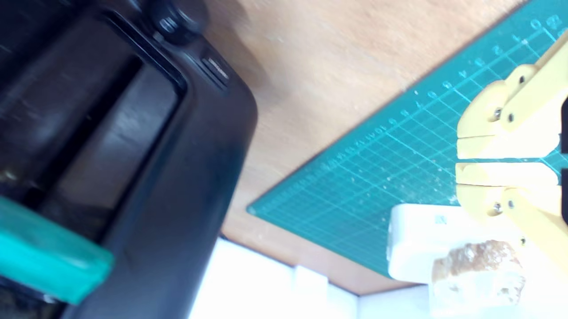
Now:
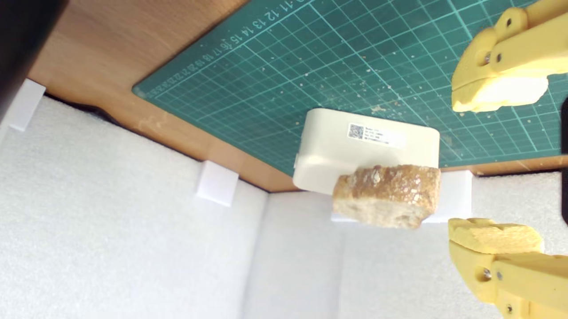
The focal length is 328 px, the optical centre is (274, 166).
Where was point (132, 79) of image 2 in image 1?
[247, 201]
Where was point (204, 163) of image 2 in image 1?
[295, 268]
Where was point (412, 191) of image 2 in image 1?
[504, 259]
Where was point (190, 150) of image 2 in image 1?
[284, 257]
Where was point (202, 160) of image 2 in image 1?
[293, 265]
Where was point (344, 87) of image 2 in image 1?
[421, 184]
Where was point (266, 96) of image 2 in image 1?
[355, 200]
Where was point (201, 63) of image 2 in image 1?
[304, 182]
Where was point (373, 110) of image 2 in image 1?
[451, 200]
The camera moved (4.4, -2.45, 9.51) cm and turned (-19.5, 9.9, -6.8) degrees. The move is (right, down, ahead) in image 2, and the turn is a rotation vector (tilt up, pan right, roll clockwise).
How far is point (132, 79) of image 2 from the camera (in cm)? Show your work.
Match in image 1: (247, 201)
Lens distortion: small
Without the rotation = (247, 201) rotated by (19.5, -9.9, 6.8) degrees = (189, 80)
Shift in x = 189 - 132 = 57 px
Pixels from centre = 189 - 274 = -85 px
Depth = (focal length * move right - pixels from centre * move ahead) / shift = (328 * 4.4 - (-85) * 9.51) / 57 = (1443.2 - (-808.35)) / 57 = 2251.55 / 57 = 39.5 cm
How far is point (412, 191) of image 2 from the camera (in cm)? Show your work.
Match in image 1: (504, 259)
Lens distortion: small
Without the rotation = (504, 259) rotated by (19.5, -9.9, 6.8) degrees = (416, 162)
Shift in y = 162 - 191 = -29 px
Pixels from centre = 162 - 166 = -4 px
Depth = (focal length * move down - pixels from centre * move ahead) / shift = (328 * (-2.45) - (-4) * 9.51) / (-29) = (-803.6 - (-38.04)) / (-29) = -765.56 / (-29) = 26.4 cm
